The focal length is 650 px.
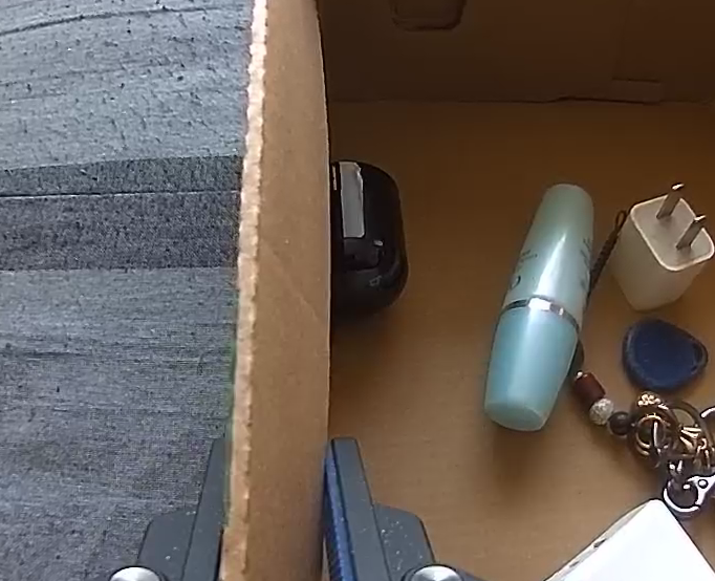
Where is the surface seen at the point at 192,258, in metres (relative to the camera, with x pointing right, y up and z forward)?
(-0.059, 0.012, 0.226)

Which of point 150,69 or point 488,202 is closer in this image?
point 488,202

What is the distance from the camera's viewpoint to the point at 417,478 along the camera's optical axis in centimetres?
18.7

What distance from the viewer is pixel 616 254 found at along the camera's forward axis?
21.5 centimetres

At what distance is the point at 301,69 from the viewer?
146mm

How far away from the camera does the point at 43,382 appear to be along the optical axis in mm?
200

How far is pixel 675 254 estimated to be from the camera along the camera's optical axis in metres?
0.196

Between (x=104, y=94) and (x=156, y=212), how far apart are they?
8.2 cm

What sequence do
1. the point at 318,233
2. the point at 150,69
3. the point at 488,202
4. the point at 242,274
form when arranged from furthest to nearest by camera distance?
the point at 150,69
the point at 488,202
the point at 318,233
the point at 242,274

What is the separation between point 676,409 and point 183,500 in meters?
0.158

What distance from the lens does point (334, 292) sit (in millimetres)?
194

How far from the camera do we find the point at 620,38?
0.242 metres

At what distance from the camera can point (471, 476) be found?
187 millimetres

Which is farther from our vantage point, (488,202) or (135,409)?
(488,202)

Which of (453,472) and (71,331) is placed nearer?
(453,472)

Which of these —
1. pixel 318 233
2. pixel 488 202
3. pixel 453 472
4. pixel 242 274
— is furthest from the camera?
pixel 488 202

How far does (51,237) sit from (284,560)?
18.9 cm

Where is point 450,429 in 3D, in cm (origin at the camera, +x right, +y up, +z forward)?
(2.9, -4.2, 19.4)

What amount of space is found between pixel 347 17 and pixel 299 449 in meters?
0.181

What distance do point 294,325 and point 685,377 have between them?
0.154 metres

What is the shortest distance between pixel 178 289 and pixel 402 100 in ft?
0.402

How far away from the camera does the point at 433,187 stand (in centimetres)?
24.1

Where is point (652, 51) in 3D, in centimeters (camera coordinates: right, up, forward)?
(13.1, 10.2, 24.7)
